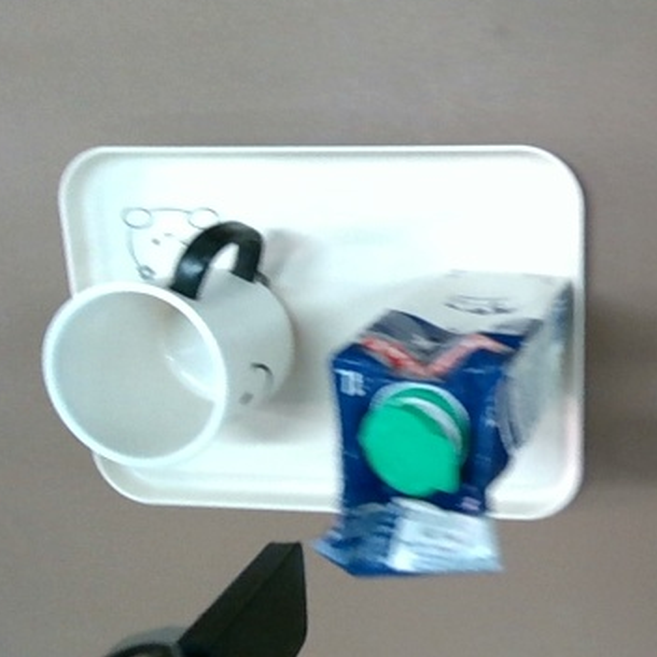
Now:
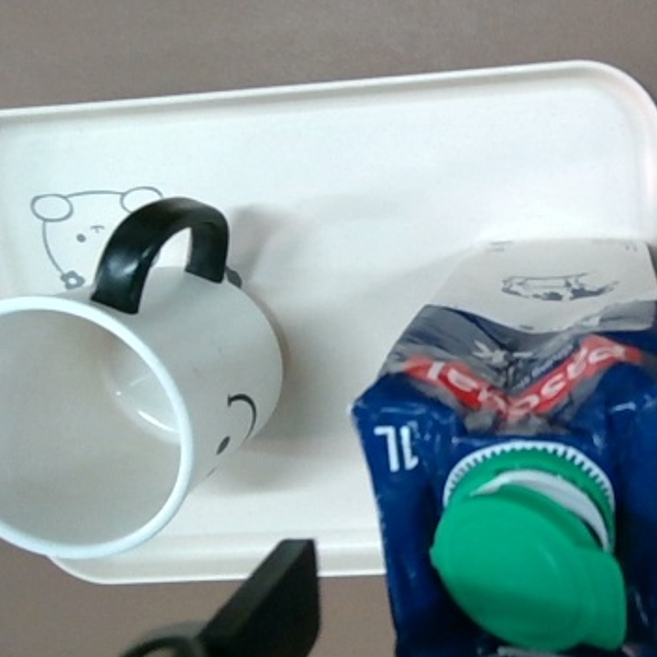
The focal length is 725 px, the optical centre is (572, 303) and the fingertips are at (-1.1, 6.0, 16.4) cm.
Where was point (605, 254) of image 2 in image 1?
[526, 285]
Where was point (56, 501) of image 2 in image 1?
[124, 424]
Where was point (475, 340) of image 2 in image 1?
[414, 333]
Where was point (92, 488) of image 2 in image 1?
[149, 419]
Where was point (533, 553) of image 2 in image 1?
[412, 438]
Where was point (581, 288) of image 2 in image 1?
[501, 307]
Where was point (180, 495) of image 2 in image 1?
[214, 428]
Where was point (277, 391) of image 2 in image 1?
[287, 365]
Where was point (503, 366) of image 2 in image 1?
[430, 351]
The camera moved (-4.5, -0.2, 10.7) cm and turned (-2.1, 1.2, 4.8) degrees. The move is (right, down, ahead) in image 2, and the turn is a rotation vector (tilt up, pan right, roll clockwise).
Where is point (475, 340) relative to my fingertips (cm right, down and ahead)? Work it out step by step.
Same point in image 1: (414, 333)
Lens distortion: small
With the camera's turn undone = (414, 333) rotated by (2.1, -1.2, -4.8) degrees = (400, 320)
Shift in x = 400 - 475 = -75 px
Pixels from centre = 400 - 572 = -172 px
Depth = (focal length × move right - pixels from centre × move ahead) / shift = (725 × (-4.5) - (-172) × 10.7) / (-75) = (-3262.5 - (-1840.4)) / (-75) = -1422.1 / (-75) = 19.0 cm
Right of the camera = (x - centre x) × depth / focal length = (475 - 572) × 19.0 / 725 = -2.5 cm
Down from the camera = (y - centre y) × depth / focal length = (340 - 303) × 19.0 / 725 = 1.0 cm
From the fingertips = (right, down, depth) - fingertips = (-2.5, 1.0, 19.0) - (-1.1, 6.0, 16.4) = (-1.4, -5.0, 2.6) cm
If I closed now, would that point be between the fingertips? no
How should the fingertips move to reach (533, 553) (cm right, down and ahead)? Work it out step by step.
Same point in image 1: (412, 438)
Lens distortion: small
With the camera's turn undone = (412, 438) rotated by (2.1, -1.2, -4.8) degrees = (408, 425)
Shift in y = 425 - 553 = -128 px
Pixels from centre = 425 - 303 = 122 px
Depth = (focal length × move down - pixels from centre × move ahead) / shift = (725 × (-0.2) - 122 × 10.7) / (-128) = (-145 - 1305.4) / (-128) = -1450.4 / (-128) = 11.3 cm
Right of the camera = (x - centre x) × depth / focal length = (533 - 572) × 11.3 / 725 = -0.6 cm
Down from the camera = (y - centre y) × depth / focal length = (553 - 303) × 11.3 / 725 = 3.9 cm
From the fingertips = (right, down, depth) - fingertips = (-0.6, 3.9, 11.3) - (-1.1, 6.0, 16.4) = (0.5, -2.1, -5.1) cm
If I closed now, would that point be between the fingertips? no
